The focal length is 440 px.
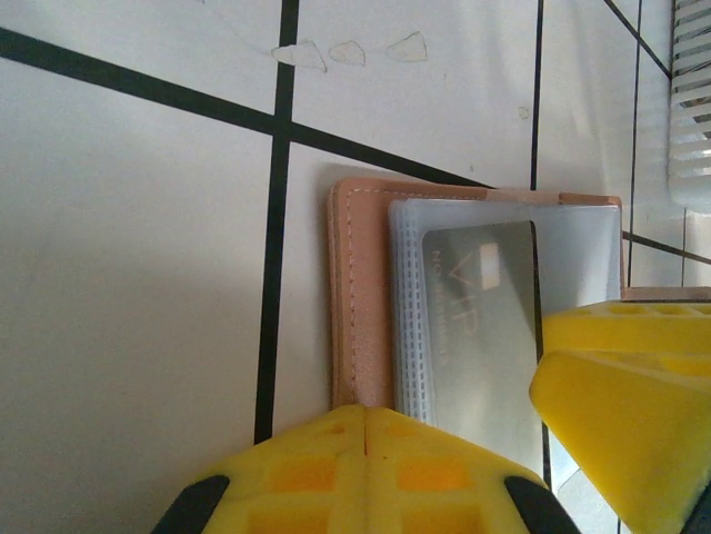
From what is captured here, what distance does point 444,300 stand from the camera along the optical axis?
98 mm

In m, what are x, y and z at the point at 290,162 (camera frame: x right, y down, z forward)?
(-0.012, -0.021, 0.087)

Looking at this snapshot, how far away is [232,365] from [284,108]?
1.97 inches

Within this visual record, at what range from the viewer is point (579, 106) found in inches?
6.83

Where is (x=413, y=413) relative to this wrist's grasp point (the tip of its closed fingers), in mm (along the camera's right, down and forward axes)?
(11, -4, 0)

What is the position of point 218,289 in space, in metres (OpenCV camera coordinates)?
(-0.024, 0.004, 0.078)

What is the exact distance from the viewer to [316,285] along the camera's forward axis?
0.301 ft

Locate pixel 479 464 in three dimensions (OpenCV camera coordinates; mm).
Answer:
(19, 30, 68)

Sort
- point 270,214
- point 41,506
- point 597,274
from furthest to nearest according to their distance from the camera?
point 597,274 > point 270,214 > point 41,506

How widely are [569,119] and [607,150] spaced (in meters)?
0.039

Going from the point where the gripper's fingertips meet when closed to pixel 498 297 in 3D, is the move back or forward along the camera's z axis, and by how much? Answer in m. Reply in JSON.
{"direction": "forward", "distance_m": 0.019}

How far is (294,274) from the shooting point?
8.8 centimetres

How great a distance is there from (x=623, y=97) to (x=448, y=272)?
17.1cm

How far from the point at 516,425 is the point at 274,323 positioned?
0.250ft

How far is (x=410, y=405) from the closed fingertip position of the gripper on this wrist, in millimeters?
12

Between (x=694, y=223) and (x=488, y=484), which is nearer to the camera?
(x=488, y=484)

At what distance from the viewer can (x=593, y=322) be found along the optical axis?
12.7cm

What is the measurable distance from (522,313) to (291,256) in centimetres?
7.0

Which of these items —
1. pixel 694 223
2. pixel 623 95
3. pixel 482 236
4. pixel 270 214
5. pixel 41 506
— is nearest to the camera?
pixel 41 506

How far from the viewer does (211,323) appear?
7.7cm

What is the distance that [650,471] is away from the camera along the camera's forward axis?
82 millimetres

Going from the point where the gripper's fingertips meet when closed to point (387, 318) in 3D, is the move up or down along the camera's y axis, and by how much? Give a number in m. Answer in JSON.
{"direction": "up", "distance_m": 0.023}

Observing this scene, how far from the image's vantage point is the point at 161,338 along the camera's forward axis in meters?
0.072

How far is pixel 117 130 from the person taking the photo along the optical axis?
67 millimetres

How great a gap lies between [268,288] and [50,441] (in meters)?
0.041

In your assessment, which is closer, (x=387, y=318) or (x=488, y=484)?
(x=488, y=484)

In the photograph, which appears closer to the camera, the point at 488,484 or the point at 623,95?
the point at 488,484
